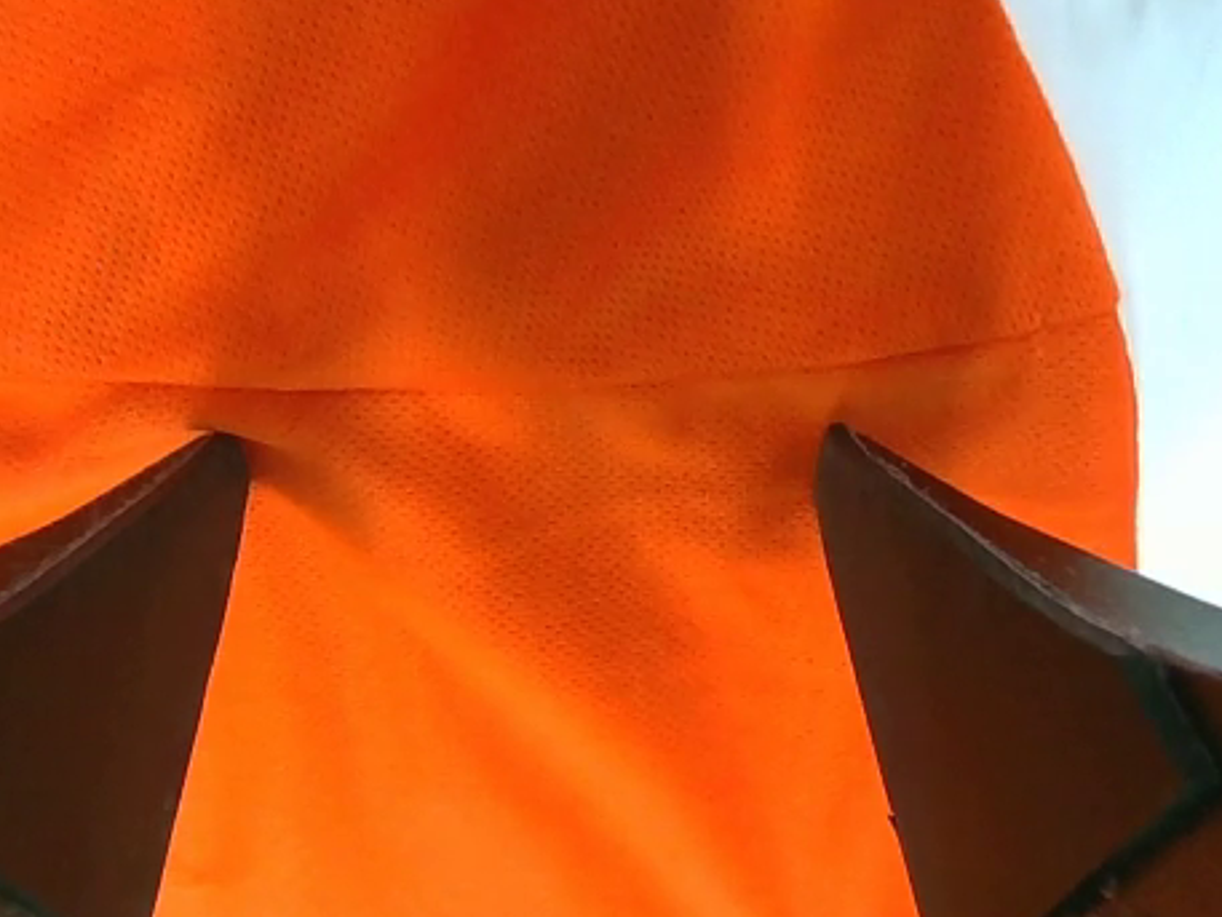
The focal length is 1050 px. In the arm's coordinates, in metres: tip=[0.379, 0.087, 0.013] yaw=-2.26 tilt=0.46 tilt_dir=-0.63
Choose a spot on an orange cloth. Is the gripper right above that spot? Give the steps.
Orange cloth: at (477, 92)
Going straight down, the gripper lands at: (527, 461)
Gap right in the image ~ -0.006 m
Gap up in the image ~ 0.052 m
Image right, in the arm's axes = (cos(yaw), sin(yaw)) = (cos(-2.26), sin(-2.26)) = (-0.636, -0.772)
Image up, in the arm's axes = (-sin(yaw), cos(yaw)) = (0.772, -0.636)
Move = gap right * image right + gap up * image up = -0.006 * (-0.636, -0.772) + 0.052 * (0.772, -0.636) = (0.044, -0.028) m
New position = tip + move = (0.379, 0.087) + (0.044, -0.028) = (0.423, 0.059) m
Length of the move = sqrt(0.044**2 + (-0.028)**2) = 0.052 m
Lined up (within 0.02 m)? 0.052 >= 0.02, so no
